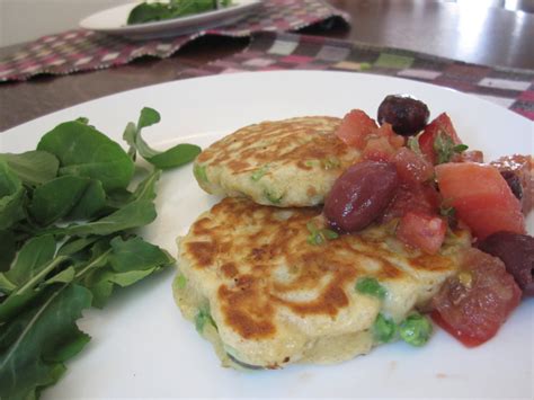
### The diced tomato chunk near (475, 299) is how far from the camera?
Somewhere near 22.9 cm.

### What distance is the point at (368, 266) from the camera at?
The depth is 23.2 cm.

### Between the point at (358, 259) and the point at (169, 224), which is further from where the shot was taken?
The more distant is the point at (169, 224).

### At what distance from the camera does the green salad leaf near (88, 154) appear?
29.6 cm or so.

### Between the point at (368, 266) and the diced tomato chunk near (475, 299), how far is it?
I get 3.1 cm.

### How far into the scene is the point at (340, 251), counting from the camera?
The point at (340, 251) sits about 23.9 cm away.

